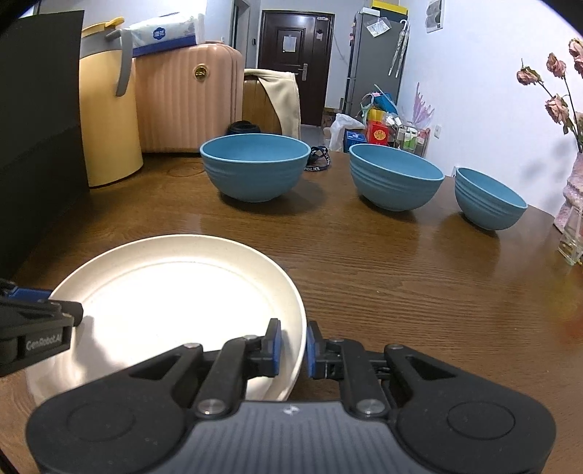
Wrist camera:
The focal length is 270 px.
### What's the distance to the large bowl @ column 255, row 166 from the camera position? (Unit: millimeters) Roughly is fine. Use a full sentence.
Relative to the camera, the large bowl @ column 255, row 166 sits at a depth of 289mm.

### Check whether the distance from the camera to the yellow jug exceeds 200mm. True or false?
True

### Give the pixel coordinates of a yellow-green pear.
I can't tell, because I don't see any yellow-green pear.

### need distance the pink suitcase @ column 186, row 102 to the spot at pixel column 255, row 165
(Unit: millimeters) Roughly is fine. Use a full sentence.
The distance separating the pink suitcase @ column 186, row 102 and the spot at pixel column 255, row 165 is roughly 294mm.

### Report the point-to-point distance between the spot at pixel column 406, row 81 and the small bowl @ column 488, row 199. (Unit: millimeters) Roughly is fine. Use a full sentence.
In the real scene, the spot at pixel column 406, row 81 and the small bowl @ column 488, row 199 are separated by 2682mm, point to point.

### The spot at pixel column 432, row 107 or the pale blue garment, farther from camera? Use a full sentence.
This image doesn't seem to have a pale blue garment in it.

